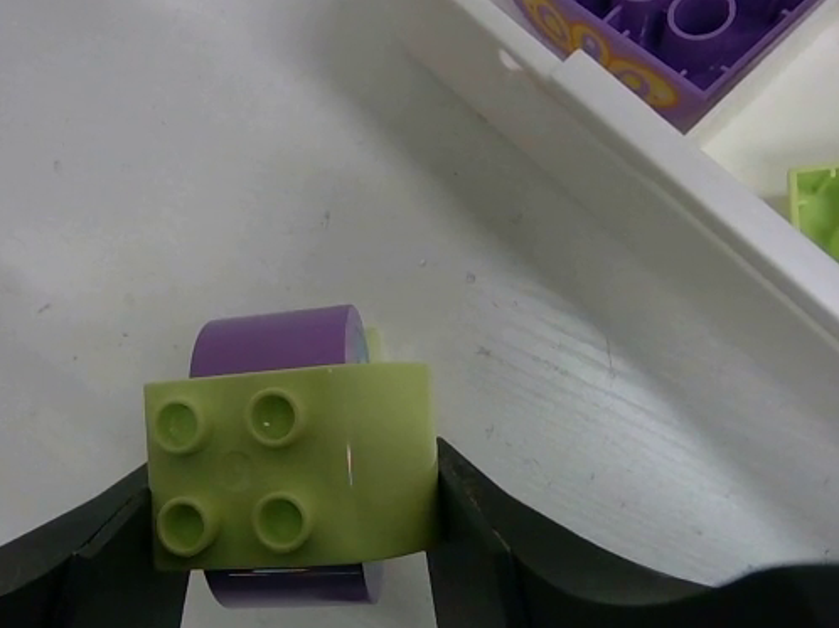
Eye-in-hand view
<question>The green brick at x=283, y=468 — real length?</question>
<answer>4.8cm end to end.</answer>
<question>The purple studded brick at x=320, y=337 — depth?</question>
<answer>Roughly 12.7cm from the viewpoint.</answer>
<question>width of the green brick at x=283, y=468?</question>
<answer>That'd be about 3.1cm.</answer>
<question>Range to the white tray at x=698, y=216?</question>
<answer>11.5cm from the camera.</answer>
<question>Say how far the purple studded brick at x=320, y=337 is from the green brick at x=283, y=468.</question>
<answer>roughly 3.0cm</answer>
